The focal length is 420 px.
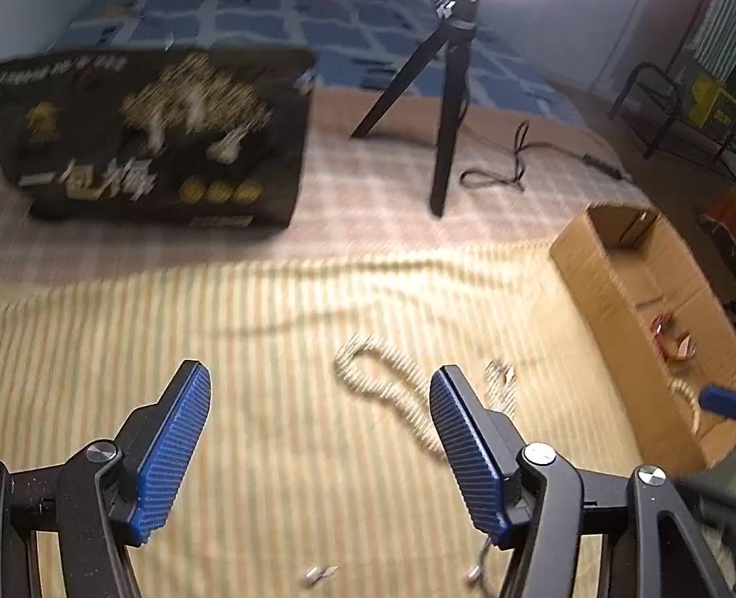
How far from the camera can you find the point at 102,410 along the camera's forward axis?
0.674ft

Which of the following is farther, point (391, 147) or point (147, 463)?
point (391, 147)

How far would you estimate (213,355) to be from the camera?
0.247 meters

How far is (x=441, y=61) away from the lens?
662 mm

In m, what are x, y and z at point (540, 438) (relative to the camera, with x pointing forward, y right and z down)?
(0.274, 0.127, 0.102)

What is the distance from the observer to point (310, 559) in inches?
7.80

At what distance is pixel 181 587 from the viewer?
16.7 cm

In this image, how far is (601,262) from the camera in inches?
12.26

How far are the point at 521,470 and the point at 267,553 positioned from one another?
177 millimetres

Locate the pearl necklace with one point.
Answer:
(383, 388)

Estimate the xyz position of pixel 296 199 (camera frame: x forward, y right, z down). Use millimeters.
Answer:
(298, -52, -73)

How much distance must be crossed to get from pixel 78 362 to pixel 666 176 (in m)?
2.102

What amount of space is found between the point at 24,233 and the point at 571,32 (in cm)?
217.4

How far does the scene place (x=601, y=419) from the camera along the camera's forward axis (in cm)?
29.6

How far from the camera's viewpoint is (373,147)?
41.5 cm

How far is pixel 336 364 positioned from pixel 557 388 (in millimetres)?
176

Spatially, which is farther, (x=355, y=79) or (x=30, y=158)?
(x=355, y=79)

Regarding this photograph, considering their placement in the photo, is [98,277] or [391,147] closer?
[98,277]
